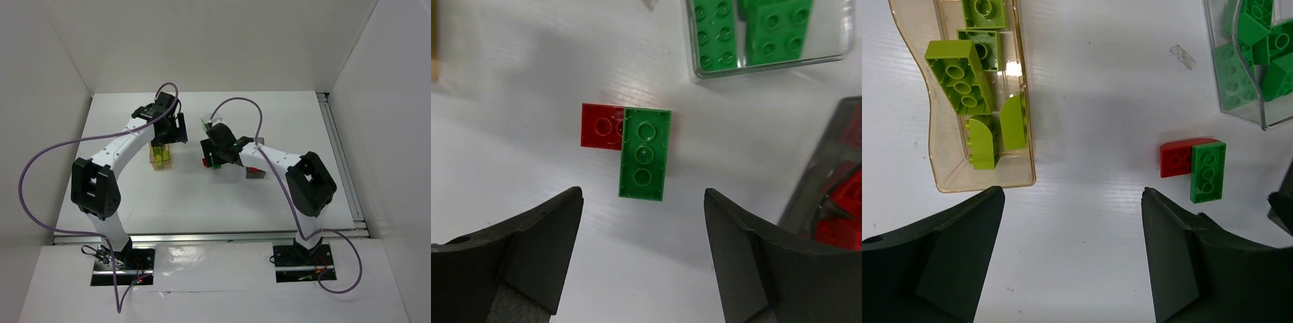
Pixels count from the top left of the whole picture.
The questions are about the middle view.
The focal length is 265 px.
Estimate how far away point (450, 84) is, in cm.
21.3
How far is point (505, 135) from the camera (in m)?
0.219
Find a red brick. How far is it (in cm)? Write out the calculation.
Location: (599, 124)
Endpoints: (600, 148), (603, 105)
Size in pixels = √((603 − 600)² + (148 − 105)²) = 43 px
Actual size ≈ 3.1 cm
Distance from the camera = focal length × actual size ÷ size in pixels = 265 × 3.1 ÷ 43 = 19.1 cm
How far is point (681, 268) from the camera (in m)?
0.231
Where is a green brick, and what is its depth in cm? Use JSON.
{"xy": [646, 154], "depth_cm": 18.5}
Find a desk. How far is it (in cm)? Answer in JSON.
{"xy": [512, 148], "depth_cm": 22.0}
